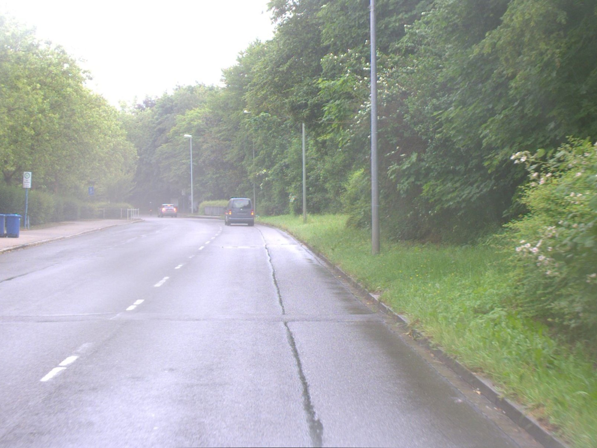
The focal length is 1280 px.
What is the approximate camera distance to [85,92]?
234 feet

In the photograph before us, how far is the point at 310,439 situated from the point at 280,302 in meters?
11.0

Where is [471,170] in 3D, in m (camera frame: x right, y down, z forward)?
(3.70, -1.13, 27.32)

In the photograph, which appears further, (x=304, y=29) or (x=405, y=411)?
(x=304, y=29)

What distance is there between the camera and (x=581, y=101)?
65.5 ft

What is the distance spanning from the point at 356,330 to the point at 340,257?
15.5 m

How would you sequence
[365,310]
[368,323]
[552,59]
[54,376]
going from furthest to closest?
1. [552,59]
2. [365,310]
3. [368,323]
4. [54,376]

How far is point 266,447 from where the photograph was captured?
26.3 feet

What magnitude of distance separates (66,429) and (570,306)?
4655mm

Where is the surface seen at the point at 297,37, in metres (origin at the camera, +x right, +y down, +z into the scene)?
(-0.04, -5.43, 37.56)

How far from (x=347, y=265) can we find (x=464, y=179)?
327 cm

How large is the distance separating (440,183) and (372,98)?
15.1 feet

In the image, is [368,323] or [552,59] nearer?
[368,323]

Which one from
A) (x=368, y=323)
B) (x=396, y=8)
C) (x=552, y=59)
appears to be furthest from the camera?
(x=396, y=8)

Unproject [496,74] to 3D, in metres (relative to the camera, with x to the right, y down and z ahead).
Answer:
(3.49, -2.61, 22.58)

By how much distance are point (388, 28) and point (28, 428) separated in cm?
2650

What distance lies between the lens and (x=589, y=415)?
24.6 feet

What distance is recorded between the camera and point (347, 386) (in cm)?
1062

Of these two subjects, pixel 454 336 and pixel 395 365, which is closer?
pixel 395 365

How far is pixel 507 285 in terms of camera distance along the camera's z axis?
53.4 ft

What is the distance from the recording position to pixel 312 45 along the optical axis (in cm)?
3726

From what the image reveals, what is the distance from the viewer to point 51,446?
26.1ft

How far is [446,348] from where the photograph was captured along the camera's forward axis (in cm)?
1275
